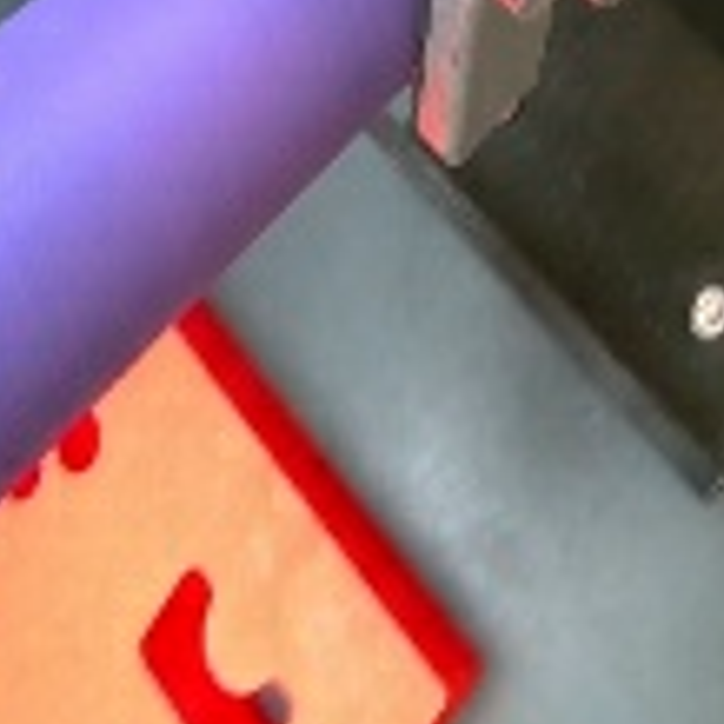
the point at (3,654) depth (from camera) (centimeters)	30.4
the point at (375,494) observed depth (centimeters)	32.6
which farther the point at (481,182) vs the point at (494,255)	point at (481,182)
the point at (3,654) to the point at (494,255) dist (centimeters)	16.5
depth reading for the point at (176,9) (centimeters)	12.7
the point at (235,514) camera distance (centimeters)	28.6
the point at (189,9) distance to camera (centimeters)	12.8
